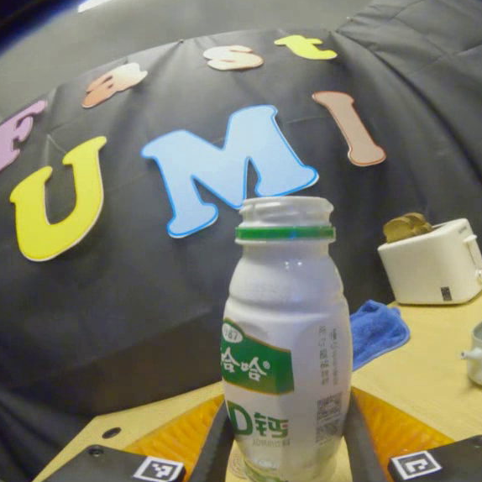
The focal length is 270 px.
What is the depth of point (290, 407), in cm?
9.2
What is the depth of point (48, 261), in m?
0.49
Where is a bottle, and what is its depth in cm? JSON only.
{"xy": [285, 347], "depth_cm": 8.8}
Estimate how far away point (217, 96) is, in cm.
59.3
